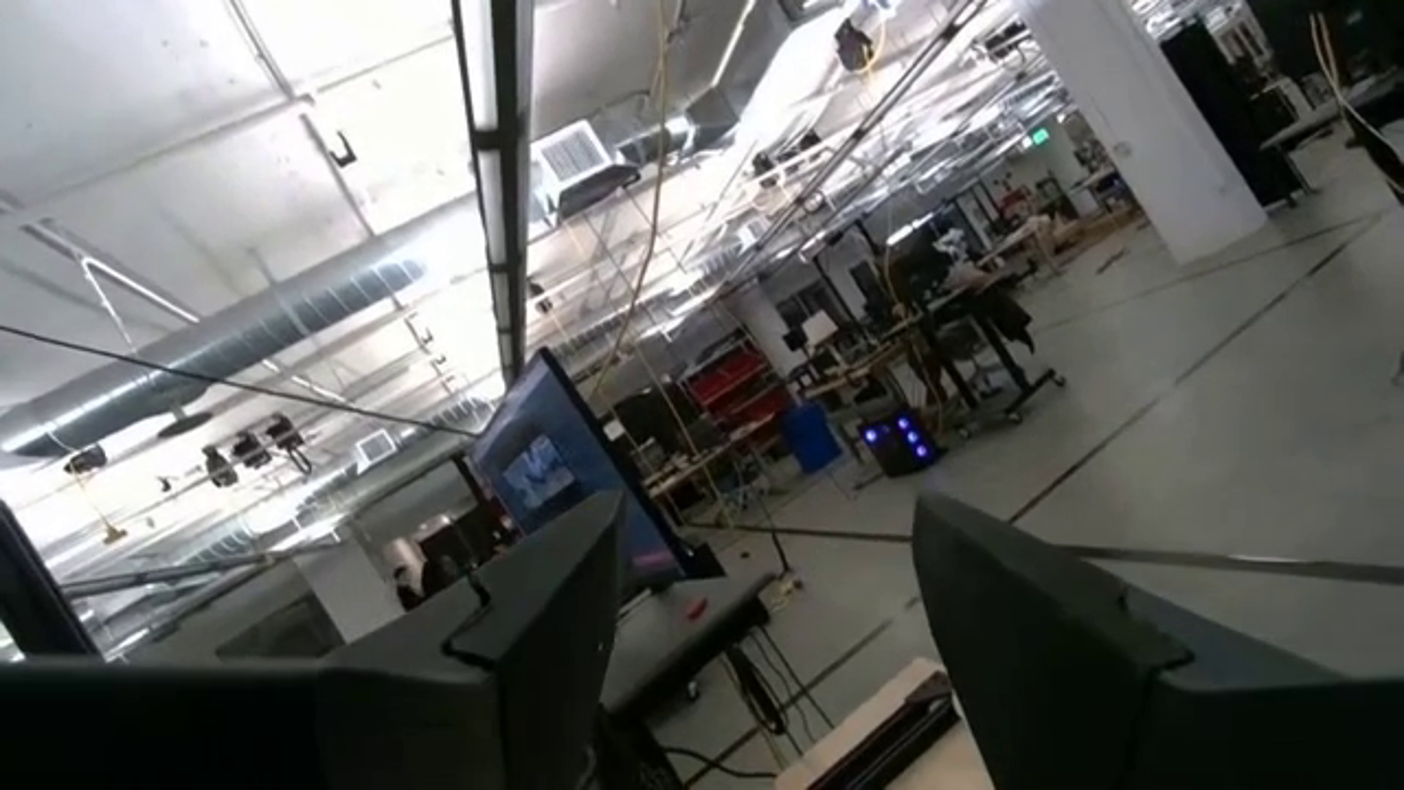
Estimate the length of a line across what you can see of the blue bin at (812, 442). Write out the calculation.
Real span ≈ 51.6 cm
Edges: (795, 407), (824, 465)
Span in the image = sqrt((824 - 795)^2 + (465 - 407)^2) = 65 px
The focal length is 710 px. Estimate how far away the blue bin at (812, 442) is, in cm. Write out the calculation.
Distance = focal length * real span / span in the image = 710 * 51.6 / 65 = 563.6 cm
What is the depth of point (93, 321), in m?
3.150
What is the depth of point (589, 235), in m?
4.905
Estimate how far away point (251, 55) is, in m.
2.468
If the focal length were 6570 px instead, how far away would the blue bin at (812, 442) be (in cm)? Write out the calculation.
Distance = focal length * real span / span in the image = 6570 * 51.6 / 65 = 5215.6 cm
